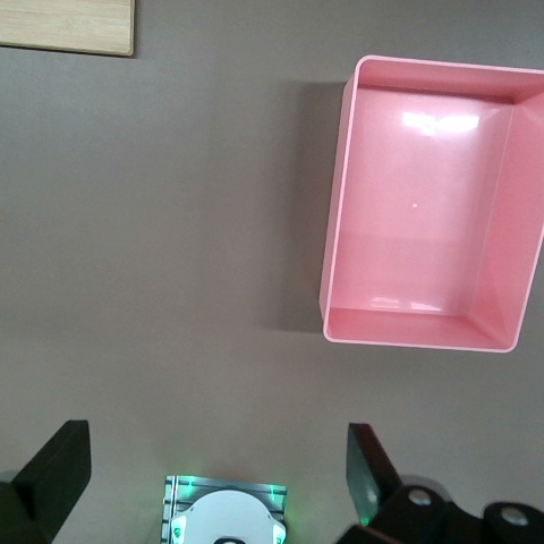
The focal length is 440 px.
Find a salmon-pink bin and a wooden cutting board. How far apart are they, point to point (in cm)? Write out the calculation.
Salmon-pink bin: at (451, 147), depth ≈ 56.9 cm
Wooden cutting board: at (64, 25), depth ≈ 52.5 cm
Gap in the image plane ≈ 50.6 cm
Depth gap = 56.9 - 52.5 = 4.4 cm
Straight-line distance = √(gap in the image plane² + depth gap²) = √(50.6² + 4.4²) = 50.8 cm
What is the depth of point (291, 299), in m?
0.621
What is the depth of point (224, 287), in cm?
61.7
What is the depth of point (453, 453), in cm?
68.4
